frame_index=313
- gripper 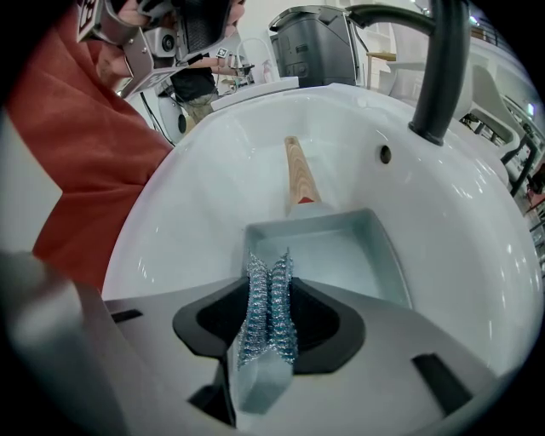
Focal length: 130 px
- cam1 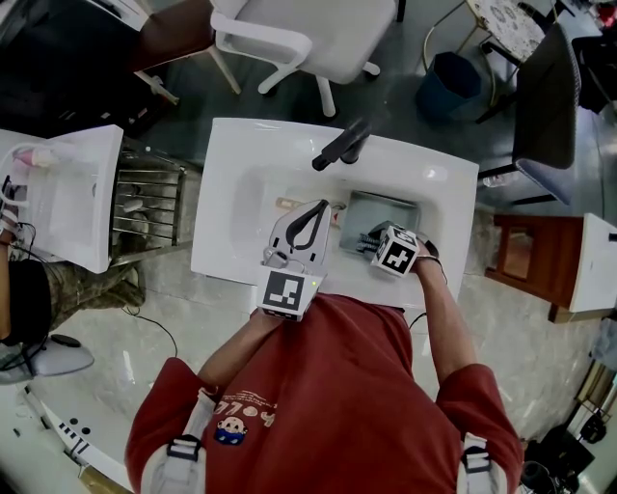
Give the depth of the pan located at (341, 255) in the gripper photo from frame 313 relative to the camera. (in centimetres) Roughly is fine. around 15 cm
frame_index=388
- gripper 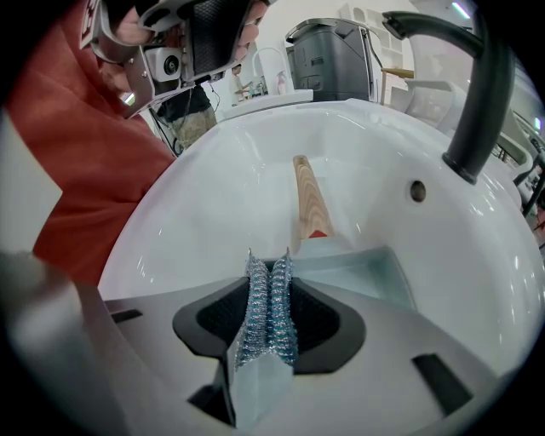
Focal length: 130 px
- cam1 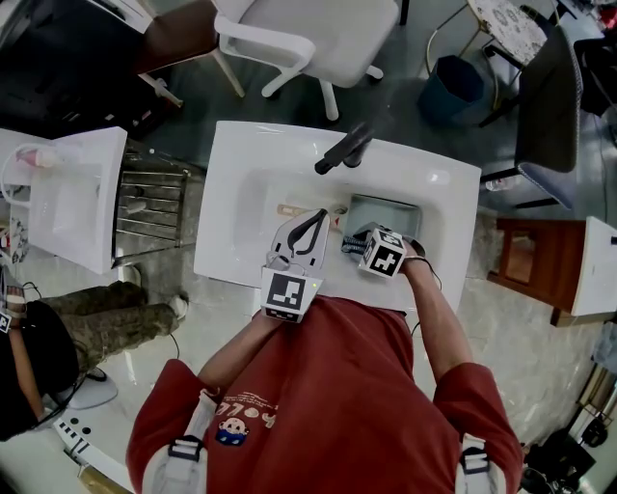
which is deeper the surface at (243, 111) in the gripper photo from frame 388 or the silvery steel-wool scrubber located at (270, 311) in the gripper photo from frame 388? the surface at (243, 111) in the gripper photo from frame 388
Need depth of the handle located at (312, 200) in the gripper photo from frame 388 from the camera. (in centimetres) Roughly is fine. around 16 cm
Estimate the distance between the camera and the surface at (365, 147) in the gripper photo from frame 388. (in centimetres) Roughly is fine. around 15 cm
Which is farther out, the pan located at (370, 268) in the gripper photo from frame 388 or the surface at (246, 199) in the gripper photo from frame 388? the surface at (246, 199) in the gripper photo from frame 388
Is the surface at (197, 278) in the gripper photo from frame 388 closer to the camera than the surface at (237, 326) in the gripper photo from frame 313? no
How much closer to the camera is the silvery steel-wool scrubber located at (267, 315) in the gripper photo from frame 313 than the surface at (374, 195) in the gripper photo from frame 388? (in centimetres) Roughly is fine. 6 cm
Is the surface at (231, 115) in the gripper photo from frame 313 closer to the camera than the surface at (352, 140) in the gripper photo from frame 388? no
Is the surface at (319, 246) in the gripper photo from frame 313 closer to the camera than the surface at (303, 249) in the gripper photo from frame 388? no
